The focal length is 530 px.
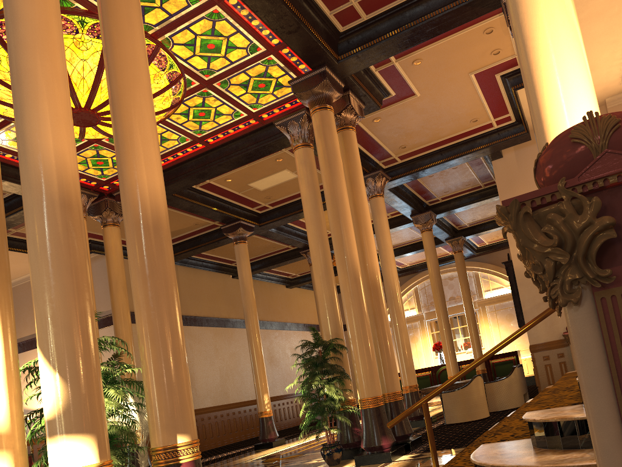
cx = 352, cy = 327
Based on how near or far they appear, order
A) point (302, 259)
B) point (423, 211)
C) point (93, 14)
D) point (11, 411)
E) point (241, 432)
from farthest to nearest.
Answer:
point (302, 259)
point (241, 432)
point (423, 211)
point (93, 14)
point (11, 411)

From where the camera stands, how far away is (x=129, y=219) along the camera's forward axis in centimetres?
418

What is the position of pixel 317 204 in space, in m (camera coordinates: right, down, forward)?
(-0.62, -2.12, 9.05)

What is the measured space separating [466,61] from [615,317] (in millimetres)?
9147

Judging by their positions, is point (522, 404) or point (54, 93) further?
point (522, 404)

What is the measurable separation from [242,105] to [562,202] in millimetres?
9025

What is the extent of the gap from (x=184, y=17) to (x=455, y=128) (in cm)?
639

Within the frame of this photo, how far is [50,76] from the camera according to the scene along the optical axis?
140 inches

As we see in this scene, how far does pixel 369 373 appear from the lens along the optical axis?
7.60 meters

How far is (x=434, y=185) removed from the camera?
1463cm

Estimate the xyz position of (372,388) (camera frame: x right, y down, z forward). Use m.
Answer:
(0.29, 0.87, 7.57)

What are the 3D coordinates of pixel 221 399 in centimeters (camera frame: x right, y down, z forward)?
(-437, 240, 1773)

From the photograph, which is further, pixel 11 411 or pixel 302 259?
pixel 302 259

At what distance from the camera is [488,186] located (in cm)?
1550

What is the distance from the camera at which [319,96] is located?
8061mm

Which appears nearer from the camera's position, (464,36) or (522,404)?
(464,36)

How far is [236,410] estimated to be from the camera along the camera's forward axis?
1831 centimetres

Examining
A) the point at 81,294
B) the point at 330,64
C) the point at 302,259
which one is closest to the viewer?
the point at 81,294

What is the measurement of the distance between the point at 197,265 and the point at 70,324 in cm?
1468

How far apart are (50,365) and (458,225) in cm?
1742

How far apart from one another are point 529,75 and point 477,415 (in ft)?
27.6

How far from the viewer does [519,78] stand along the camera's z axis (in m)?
9.60

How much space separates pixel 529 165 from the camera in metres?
12.5
